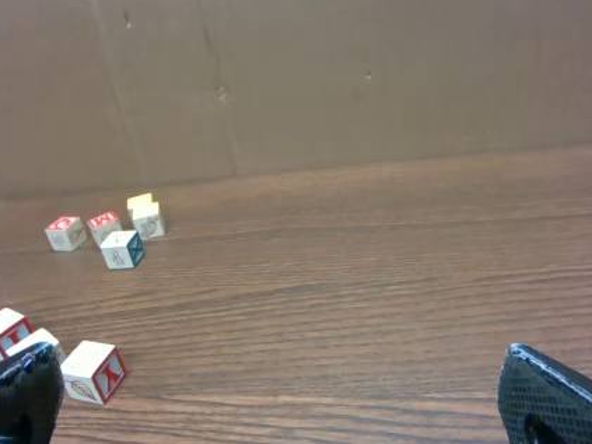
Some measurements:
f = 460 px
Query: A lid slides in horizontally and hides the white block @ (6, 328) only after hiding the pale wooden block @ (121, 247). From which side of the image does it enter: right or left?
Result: right
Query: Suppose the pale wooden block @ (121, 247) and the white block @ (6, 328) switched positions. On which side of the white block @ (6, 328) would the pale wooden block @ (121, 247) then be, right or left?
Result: left
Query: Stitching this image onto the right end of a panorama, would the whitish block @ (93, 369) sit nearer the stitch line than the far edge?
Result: yes
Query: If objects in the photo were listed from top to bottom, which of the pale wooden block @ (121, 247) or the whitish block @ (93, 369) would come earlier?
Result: the pale wooden block
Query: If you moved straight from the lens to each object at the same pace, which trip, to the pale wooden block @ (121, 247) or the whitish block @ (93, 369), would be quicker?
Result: the whitish block
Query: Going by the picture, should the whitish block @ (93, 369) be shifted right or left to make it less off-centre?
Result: right
